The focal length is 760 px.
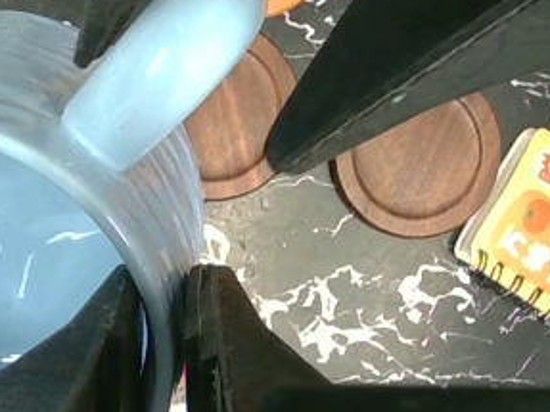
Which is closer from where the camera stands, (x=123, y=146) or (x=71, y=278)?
(x=123, y=146)

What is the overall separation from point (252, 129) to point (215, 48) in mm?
252

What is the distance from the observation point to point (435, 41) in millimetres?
115

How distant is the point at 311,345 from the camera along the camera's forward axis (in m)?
0.393

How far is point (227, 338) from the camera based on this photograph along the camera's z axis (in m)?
0.100

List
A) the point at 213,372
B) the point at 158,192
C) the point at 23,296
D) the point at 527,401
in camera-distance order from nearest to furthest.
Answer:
the point at 527,401 → the point at 213,372 → the point at 158,192 → the point at 23,296

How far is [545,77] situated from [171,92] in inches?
13.02

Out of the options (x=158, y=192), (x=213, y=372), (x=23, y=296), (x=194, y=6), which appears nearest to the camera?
(x=213, y=372)

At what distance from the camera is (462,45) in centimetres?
11.1

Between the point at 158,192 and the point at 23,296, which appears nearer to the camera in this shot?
the point at 158,192

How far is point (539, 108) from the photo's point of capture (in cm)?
40.9

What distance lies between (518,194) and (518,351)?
3.39 inches

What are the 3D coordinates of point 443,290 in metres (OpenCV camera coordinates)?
(0.087, 0.044, 0.405)

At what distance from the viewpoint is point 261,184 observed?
0.376 metres

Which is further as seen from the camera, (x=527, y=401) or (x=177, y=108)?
(x=177, y=108)

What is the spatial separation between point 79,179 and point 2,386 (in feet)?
0.140

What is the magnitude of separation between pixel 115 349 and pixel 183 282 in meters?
0.037

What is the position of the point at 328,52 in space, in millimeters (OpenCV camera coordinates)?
(10, -30, 150)

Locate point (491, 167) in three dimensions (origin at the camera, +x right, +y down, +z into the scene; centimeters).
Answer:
(11.0, -2.0, 39.8)

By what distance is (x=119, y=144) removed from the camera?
124mm

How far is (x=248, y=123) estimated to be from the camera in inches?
14.64

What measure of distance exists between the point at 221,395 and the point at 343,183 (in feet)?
0.999

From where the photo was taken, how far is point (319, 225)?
38.9 centimetres
